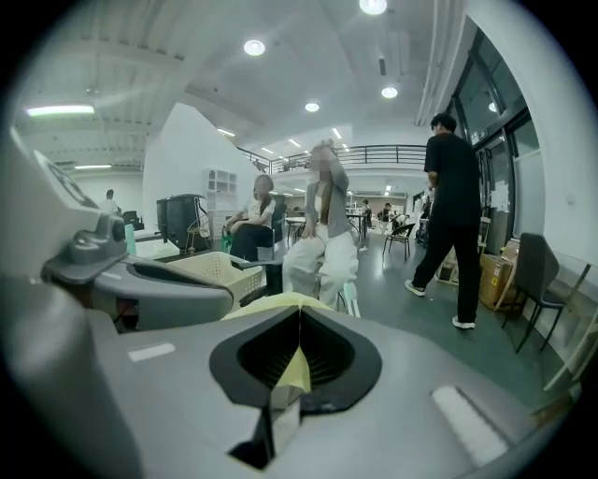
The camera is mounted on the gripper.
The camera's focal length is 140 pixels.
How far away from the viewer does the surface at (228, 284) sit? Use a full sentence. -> The surface at (228, 284) is at a depth of 0.3 metres.
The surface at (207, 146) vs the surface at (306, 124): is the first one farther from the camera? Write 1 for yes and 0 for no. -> 0
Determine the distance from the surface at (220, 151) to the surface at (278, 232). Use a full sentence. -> The distance of the surface at (220, 151) from the surface at (278, 232) is about 3.6 metres.
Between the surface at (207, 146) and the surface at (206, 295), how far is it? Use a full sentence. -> In the real scene, the surface at (206, 295) and the surface at (207, 146) are separated by 4.5 metres, point to point.
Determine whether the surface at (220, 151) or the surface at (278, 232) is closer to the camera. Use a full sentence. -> In the comparison between the surface at (220, 151) and the surface at (278, 232), the closer to the camera is the surface at (278, 232).
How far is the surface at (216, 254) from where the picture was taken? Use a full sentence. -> Looking through the camera, the surface at (216, 254) is about 0.5 metres away.
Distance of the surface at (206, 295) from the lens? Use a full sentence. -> The camera is separated from the surface at (206, 295) by 0.1 metres.
